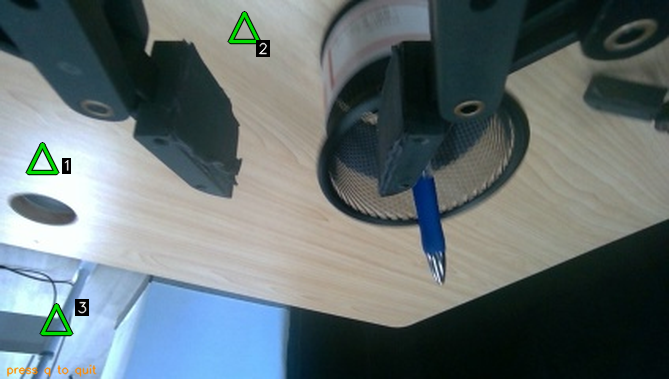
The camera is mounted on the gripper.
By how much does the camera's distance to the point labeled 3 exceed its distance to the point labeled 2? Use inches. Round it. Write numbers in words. Forty-eight inches.
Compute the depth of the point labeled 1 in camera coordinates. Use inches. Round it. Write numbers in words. Ten inches.
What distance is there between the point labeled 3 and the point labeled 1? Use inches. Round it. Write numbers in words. Sixty-three inches.
